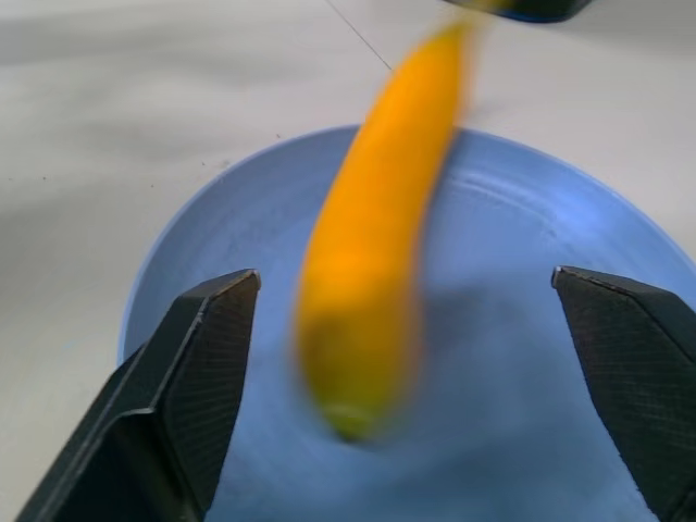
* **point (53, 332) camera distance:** 15.4 cm
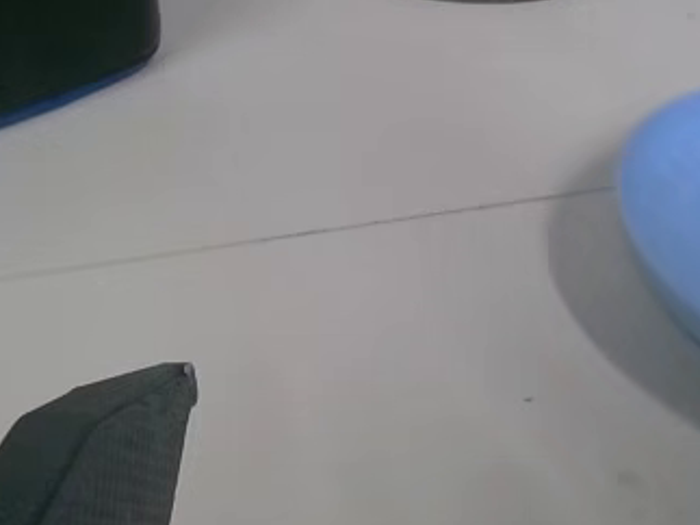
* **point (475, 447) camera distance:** 21.4 cm
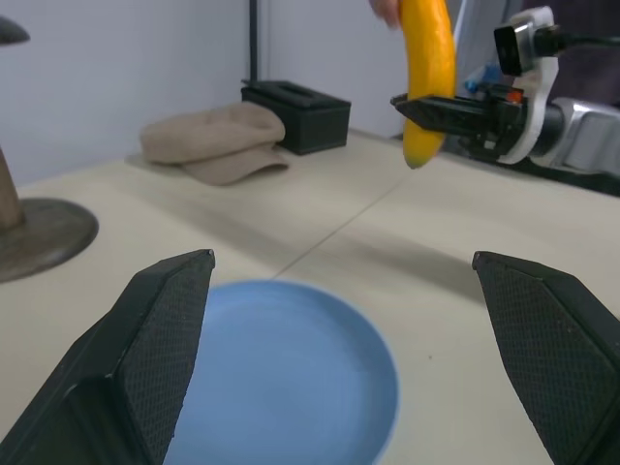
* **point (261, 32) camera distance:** 97.5 cm
